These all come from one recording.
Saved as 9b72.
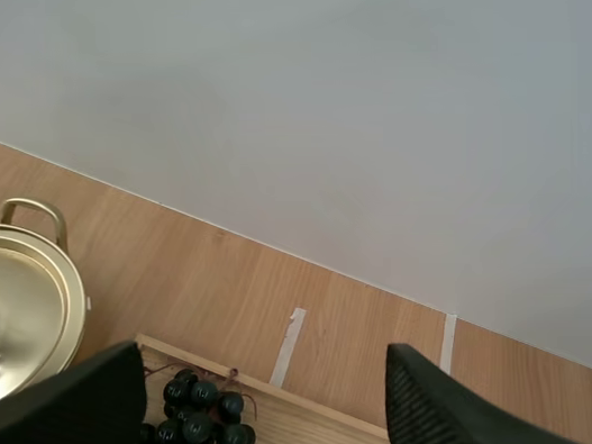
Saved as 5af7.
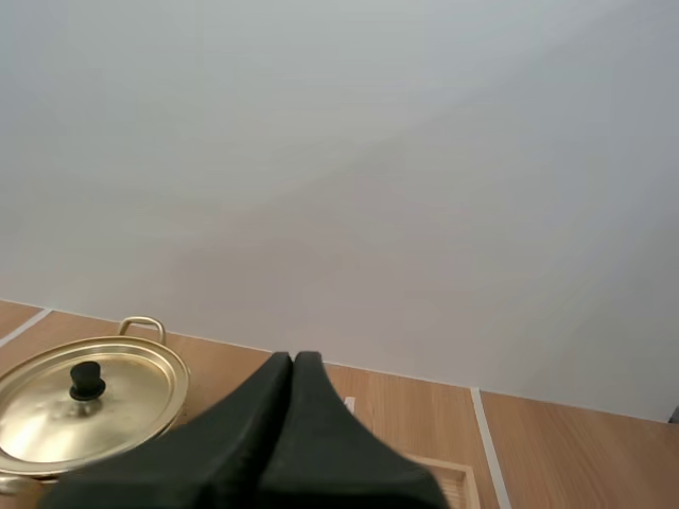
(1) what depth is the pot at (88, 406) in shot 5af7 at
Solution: It's roughly 352 millimetres from the lens.
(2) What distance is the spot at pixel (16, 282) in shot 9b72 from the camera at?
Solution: It's about 347 millimetres away.
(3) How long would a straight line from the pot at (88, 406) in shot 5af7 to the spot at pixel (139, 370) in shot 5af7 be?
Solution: Straight line: 63 millimetres.
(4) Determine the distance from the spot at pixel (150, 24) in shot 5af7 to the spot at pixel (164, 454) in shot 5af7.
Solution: Looks like 491 millimetres.
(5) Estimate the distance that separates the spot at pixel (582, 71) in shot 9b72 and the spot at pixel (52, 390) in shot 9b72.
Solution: My estimate is 296 millimetres.
